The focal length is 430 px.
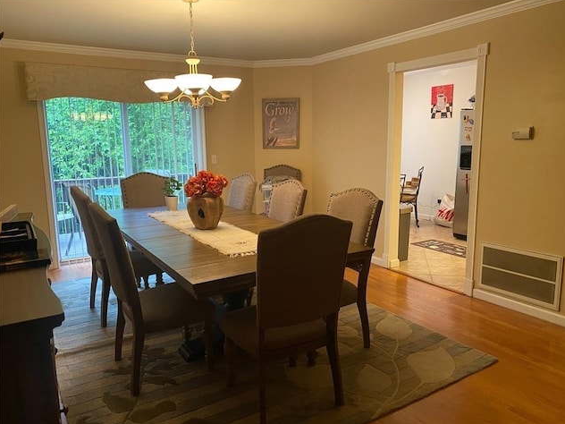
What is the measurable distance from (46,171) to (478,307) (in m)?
4.35

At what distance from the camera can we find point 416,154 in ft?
23.8

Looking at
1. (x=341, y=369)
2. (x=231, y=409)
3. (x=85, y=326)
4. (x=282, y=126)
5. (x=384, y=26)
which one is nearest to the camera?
(x=231, y=409)

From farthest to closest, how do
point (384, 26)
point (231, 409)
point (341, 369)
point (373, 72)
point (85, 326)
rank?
point (373, 72) → point (384, 26) → point (85, 326) → point (341, 369) → point (231, 409)

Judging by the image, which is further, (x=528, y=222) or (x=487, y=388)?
(x=528, y=222)

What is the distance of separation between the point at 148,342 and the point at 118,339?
1.03 ft

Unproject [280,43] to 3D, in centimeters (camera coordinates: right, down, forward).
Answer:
(-2, -173, 438)

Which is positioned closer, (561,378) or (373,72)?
(561,378)

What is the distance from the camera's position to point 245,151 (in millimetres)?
5524

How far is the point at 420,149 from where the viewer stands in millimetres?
7171

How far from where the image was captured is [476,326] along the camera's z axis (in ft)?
10.4

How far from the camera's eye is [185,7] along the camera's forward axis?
314cm

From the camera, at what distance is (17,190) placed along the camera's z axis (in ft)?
14.3

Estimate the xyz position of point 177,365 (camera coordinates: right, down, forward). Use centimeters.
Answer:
(-64, 94, 262)

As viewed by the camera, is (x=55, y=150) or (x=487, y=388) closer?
(x=487, y=388)

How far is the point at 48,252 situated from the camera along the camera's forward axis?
67.7 inches

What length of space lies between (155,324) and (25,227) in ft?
2.60

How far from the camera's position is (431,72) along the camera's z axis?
679cm

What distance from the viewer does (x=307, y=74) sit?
5316 millimetres

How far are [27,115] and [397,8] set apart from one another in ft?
11.9

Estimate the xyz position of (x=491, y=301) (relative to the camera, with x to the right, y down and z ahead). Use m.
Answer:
(1.75, 0.75, 3.58)

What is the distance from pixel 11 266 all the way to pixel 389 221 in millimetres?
3670

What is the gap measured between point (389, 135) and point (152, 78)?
266cm
